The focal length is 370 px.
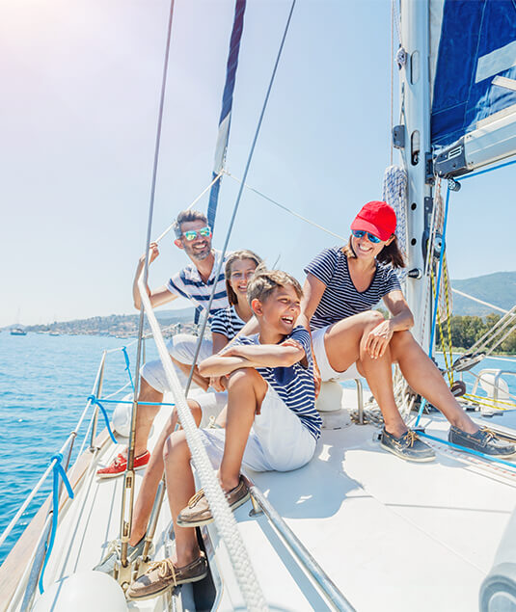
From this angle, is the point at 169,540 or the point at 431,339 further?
the point at 431,339

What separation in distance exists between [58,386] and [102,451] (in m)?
11.3

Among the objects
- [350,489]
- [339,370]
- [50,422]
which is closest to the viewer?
[350,489]

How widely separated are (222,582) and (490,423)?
1.79 meters

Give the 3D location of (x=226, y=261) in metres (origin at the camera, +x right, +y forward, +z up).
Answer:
(-0.18, 2.05, 0.25)

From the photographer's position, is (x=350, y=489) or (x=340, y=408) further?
(x=340, y=408)

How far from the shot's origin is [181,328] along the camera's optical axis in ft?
10.9

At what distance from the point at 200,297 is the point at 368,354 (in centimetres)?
120

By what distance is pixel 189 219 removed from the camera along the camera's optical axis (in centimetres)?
227

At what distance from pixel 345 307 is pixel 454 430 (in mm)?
760

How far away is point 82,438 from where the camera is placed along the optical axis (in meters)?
5.93

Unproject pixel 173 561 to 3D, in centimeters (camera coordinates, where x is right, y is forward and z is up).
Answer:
(-26, 112, -78)

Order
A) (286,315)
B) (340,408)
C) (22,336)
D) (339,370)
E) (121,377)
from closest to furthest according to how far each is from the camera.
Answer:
(286,315) → (339,370) → (340,408) → (121,377) → (22,336)

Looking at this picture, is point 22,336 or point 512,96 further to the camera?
point 22,336

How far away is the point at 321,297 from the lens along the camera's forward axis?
1927 mm

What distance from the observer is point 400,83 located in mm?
2293

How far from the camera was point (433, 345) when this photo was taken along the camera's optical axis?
2.10 metres

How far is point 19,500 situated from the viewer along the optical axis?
12.5ft

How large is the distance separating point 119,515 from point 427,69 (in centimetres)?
293

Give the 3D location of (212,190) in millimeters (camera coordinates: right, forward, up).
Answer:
(-508, 4113, 1296)

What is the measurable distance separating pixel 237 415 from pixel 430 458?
809 mm

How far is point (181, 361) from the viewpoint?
6.97 feet

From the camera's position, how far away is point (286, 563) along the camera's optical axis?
82 centimetres
